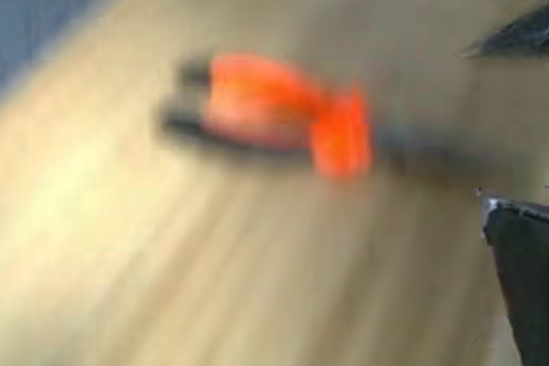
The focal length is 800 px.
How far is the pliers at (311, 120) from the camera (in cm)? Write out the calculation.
Actual size ≈ 14.5 cm
Edges: (178, 86), (494, 168)
Size in pixels = √((494 - 178)² + (168 - 86)²) = 326 px
Distance from the camera = focal length · actual size / size in pixels = 800 · 14.5 / 326 = 35.6 cm
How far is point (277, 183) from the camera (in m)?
0.33
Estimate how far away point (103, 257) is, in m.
0.30
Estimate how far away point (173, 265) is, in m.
0.30
